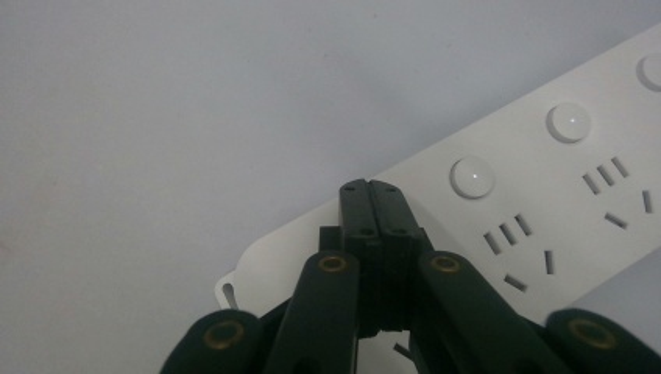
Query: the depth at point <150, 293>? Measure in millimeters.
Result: approx. 133 millimeters
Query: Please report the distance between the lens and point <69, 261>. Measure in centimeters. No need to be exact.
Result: approx. 13 centimeters
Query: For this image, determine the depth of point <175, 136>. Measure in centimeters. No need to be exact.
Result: approx. 15 centimeters
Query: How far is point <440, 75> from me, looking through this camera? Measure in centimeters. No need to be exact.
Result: approx. 16 centimeters
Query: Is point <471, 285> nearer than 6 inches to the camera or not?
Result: yes
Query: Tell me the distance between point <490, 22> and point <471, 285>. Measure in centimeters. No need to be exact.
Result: approx. 15 centimeters
